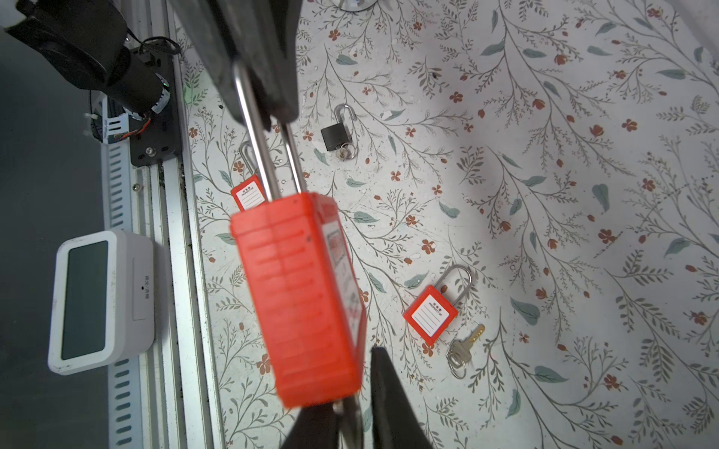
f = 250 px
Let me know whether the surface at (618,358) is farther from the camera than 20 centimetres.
yes

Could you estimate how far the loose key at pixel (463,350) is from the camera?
27.1 centimetres

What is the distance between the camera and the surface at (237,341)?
29.6 centimetres

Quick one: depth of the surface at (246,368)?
28.8 centimetres

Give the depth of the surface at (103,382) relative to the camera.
29.7 centimetres

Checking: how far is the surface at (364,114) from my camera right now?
35.1 centimetres

